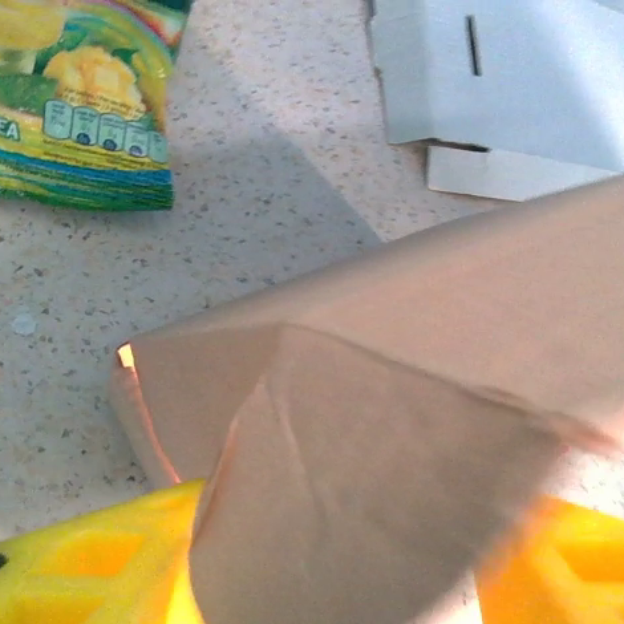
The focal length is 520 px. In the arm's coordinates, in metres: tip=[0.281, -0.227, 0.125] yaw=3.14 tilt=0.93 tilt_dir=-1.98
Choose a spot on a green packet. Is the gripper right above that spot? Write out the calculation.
Green packet: pixel (44, 92)
Where the gripper would land: (207, 507)
Error right in the picture ≈ -0.075 m
Error up in the picture ≈ 0.128 m
Picture right, in the arm's axes = (cos(yaw), sin(yaw)) = (cos(3.14), sin(3.14)) = (-1.000, 0.002)
Picture up, in the arm's axes = (-sin(yaw), cos(yaw)) = (-0.002, -1.000)
Move = error right × picture right + error up × picture up = -0.075 × (-1.000, 0.002) + 0.128 × (-0.002, -1.000) = (0.075, -0.128) m
New position = tip + move = (0.281, -0.227) + (0.075, -0.128) = (0.356, -0.355) m
Distance to move = √(0.075² + (-0.128)²) = 0.148 m
Lined up (within 0.02 m)? 0.148 ≥ 0.02, so no
